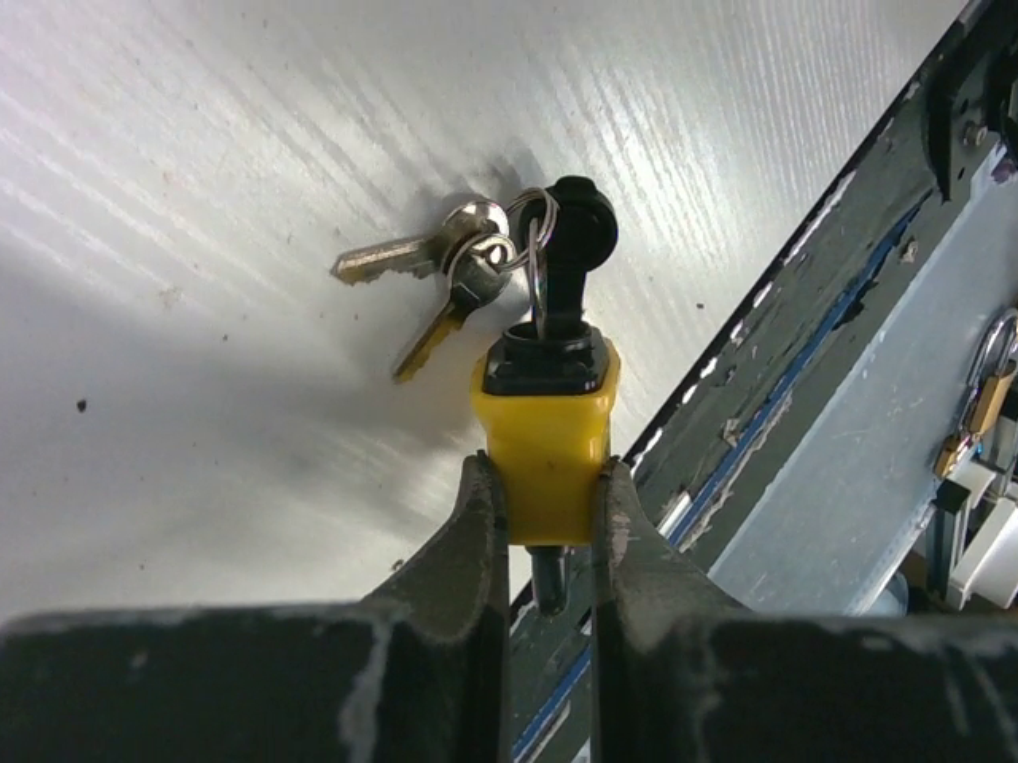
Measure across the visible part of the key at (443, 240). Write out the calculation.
Actual size ≈ 3.7 cm
Edge pixels: (343, 282), (505, 215)
Size in the image = √((505 − 343)² + (282 − 215)²) = 175 px
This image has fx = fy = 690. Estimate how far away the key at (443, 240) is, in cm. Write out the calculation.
Depth = focal length × actual size ÷ size in the image = 690 × 3.7 ÷ 175 = 14.6 cm
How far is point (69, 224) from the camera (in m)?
0.099
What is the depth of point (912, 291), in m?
0.361
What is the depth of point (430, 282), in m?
0.147
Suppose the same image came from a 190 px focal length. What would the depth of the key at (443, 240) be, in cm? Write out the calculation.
Depth = focal length × actual size ÷ size in the image = 190 × 3.7 ÷ 175 = 4.0 cm
